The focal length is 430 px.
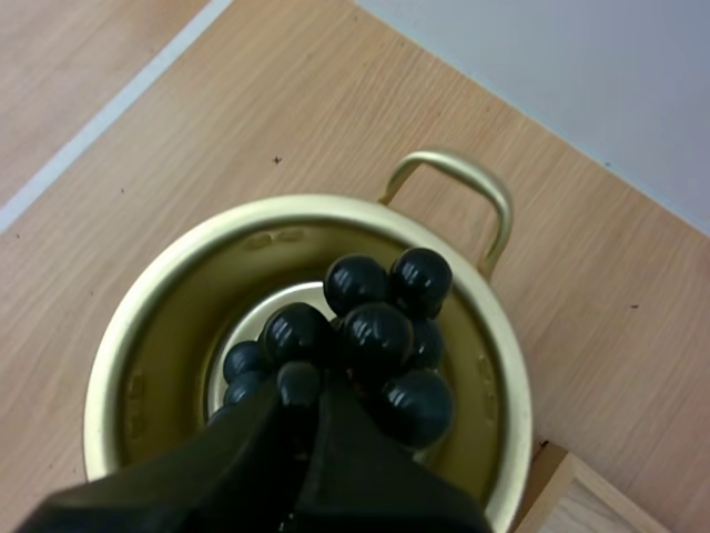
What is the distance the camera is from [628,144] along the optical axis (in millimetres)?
255

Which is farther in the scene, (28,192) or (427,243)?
(28,192)

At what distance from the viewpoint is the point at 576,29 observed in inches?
10.85

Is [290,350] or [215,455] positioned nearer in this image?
[215,455]

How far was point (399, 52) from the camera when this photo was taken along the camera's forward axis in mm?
275

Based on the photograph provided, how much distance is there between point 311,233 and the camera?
0.185m

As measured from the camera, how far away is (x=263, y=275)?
207mm

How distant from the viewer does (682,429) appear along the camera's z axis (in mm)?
220

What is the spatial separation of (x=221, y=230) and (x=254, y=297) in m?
0.050

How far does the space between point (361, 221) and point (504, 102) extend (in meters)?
0.154

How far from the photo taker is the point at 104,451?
0.519ft

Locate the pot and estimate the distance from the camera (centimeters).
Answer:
(155, 332), 17.7 centimeters

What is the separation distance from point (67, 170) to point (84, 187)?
0.017m

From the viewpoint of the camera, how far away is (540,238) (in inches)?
9.67

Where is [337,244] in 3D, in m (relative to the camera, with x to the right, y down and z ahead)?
(-0.009, -0.011, 0.189)

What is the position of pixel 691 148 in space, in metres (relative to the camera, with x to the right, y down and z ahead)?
(0.200, -0.073, 0.254)

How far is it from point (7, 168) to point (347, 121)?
212 millimetres

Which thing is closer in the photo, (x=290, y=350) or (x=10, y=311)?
(x=290, y=350)

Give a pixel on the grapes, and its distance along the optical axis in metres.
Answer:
[373,332], 0.116 metres
